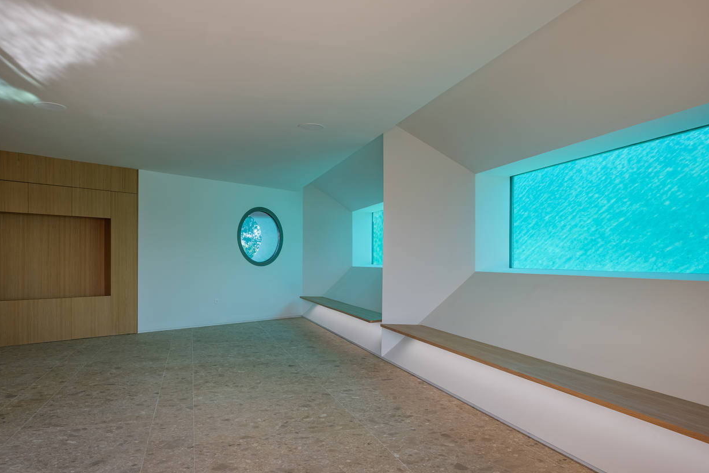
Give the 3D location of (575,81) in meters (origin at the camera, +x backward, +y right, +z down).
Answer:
(-2.89, 1.50, -1.06)

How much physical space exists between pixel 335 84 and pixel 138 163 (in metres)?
4.29

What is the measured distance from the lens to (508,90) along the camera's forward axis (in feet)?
11.0

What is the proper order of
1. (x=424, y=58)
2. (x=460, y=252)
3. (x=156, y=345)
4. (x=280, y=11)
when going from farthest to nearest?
(x=156, y=345)
(x=460, y=252)
(x=424, y=58)
(x=280, y=11)

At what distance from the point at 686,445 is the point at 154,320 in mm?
6927

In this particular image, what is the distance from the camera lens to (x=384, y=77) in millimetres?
3441

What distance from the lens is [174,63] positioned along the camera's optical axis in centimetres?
318

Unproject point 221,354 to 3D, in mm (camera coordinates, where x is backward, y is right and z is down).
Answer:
(-5324, -1675, 1481)

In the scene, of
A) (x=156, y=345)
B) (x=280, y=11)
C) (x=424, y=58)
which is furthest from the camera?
(x=156, y=345)

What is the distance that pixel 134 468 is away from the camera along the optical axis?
243 cm

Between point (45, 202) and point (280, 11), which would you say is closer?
point (280, 11)

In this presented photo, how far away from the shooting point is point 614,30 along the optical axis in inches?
96.5

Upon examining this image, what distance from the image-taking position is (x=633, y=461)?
7.10 ft

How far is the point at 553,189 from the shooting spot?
431 centimetres

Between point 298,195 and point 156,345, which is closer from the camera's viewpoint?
point 156,345

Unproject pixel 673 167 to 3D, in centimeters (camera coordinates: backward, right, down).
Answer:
(-321, 241, -52)

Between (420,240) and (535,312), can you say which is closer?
(535,312)

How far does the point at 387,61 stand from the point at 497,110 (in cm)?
109

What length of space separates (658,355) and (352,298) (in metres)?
5.31

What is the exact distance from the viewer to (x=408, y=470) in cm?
241

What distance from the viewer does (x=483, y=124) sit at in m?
3.89

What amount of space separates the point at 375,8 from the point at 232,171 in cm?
495

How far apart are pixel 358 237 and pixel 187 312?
348 centimetres
